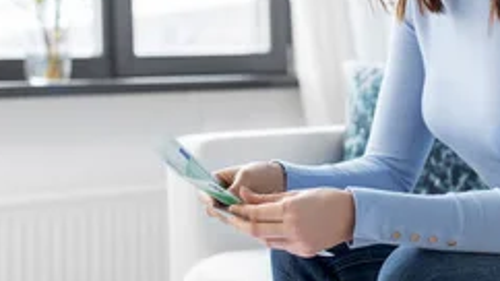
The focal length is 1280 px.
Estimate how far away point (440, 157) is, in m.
2.38
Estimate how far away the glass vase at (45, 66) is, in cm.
293.6
